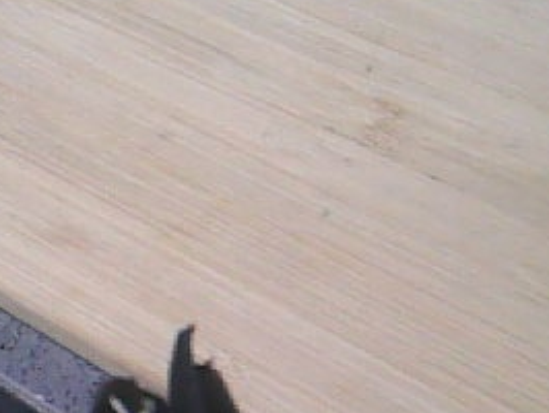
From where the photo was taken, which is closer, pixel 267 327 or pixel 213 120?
pixel 267 327

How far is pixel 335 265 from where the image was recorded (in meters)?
0.325

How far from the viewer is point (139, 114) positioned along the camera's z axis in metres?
0.354

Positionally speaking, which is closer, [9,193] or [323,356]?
[323,356]

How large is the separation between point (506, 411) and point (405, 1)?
163mm

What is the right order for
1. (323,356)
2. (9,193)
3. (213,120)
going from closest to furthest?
(323,356), (9,193), (213,120)

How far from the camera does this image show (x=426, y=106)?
362mm

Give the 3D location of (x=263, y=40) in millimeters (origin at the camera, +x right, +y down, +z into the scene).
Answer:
(-4, -61, 376)

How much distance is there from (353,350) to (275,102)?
9.7cm

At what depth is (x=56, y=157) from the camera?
341 mm

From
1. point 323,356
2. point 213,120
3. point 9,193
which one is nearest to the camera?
point 323,356

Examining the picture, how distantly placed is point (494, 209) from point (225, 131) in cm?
9.1

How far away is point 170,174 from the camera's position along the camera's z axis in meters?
0.341

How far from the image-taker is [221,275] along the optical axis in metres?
0.321

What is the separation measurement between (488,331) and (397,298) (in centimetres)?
2.7

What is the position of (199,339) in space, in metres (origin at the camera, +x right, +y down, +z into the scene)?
(-0.023, 0.040, 0.309)

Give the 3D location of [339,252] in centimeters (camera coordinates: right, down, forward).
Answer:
(2.0, 1.5, 32.8)

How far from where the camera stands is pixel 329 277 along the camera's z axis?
0.322m

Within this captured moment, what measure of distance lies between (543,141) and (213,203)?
0.113 metres

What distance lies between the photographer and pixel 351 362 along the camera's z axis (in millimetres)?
307

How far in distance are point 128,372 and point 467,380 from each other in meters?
0.099

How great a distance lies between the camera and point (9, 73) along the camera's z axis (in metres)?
0.360
